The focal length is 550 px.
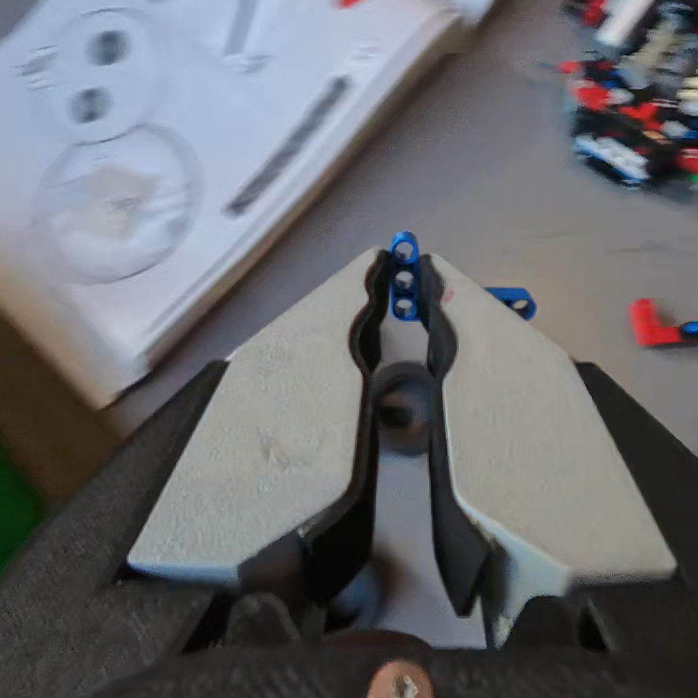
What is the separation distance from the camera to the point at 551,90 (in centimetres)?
28.9

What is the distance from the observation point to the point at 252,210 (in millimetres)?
272

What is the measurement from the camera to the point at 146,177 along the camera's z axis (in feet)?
0.944

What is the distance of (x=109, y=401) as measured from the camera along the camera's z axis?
28.5cm

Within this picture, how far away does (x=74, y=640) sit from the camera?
63 mm

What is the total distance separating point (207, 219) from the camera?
0.277m

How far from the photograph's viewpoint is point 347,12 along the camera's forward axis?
0.263 metres

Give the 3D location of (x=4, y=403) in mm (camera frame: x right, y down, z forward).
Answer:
(-165, 23, 295)

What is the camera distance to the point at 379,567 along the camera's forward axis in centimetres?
26.8

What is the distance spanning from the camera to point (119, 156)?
11.53 inches
